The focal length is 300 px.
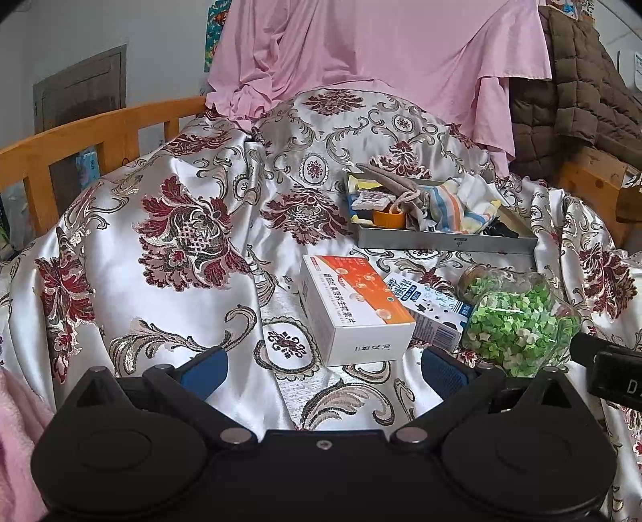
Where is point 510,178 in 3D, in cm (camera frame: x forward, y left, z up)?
(75.3, -56.6, 30.0)

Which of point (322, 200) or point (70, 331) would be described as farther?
point (322, 200)

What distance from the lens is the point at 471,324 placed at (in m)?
0.296

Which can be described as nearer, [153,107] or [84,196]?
[84,196]

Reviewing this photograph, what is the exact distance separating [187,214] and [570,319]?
454 millimetres

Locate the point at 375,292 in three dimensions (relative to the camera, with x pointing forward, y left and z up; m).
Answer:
(0.290, -0.050, -0.015)

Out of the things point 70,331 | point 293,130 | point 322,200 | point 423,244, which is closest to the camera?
point 70,331

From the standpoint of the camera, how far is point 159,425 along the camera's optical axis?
0.185ft

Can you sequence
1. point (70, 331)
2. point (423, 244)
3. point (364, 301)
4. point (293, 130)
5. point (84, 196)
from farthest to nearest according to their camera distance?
point (293, 130) > point (423, 244) > point (84, 196) > point (364, 301) > point (70, 331)

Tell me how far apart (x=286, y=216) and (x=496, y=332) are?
345 mm

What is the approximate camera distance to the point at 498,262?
44.5cm

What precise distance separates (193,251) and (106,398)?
0.788 feet

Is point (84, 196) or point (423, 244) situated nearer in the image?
point (84, 196)

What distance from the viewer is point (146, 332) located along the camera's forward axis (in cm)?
18.7

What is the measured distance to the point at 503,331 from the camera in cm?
27.5

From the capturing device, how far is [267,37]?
2.959 ft

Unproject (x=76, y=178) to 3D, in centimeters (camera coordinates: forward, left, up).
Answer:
(122.0, 143.0, 57.3)

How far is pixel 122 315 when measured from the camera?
190 millimetres

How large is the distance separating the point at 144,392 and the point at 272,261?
30.9cm

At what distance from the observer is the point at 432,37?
0.835 m

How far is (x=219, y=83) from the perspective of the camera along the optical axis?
0.976 meters

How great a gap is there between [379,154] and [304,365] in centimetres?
58.7

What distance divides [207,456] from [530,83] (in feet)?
3.578
